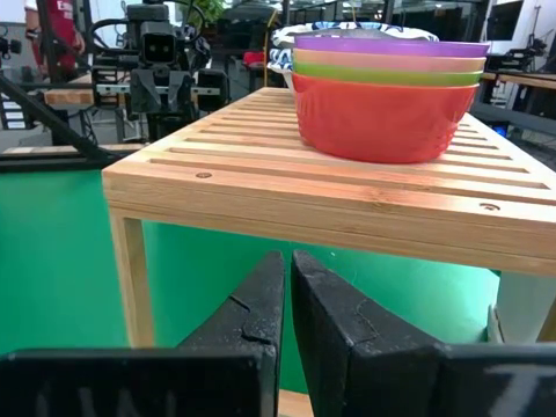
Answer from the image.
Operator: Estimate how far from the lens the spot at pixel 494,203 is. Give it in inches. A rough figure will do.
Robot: 7 inches
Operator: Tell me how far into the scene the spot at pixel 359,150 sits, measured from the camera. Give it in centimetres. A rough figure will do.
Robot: 22 centimetres
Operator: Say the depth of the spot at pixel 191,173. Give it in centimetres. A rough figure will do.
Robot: 19 centimetres
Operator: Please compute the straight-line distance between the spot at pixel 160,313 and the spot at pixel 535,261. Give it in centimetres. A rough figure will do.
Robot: 29 centimetres
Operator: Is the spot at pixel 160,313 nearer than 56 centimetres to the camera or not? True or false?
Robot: true
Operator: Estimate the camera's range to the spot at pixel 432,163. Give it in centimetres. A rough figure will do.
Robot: 22 centimetres
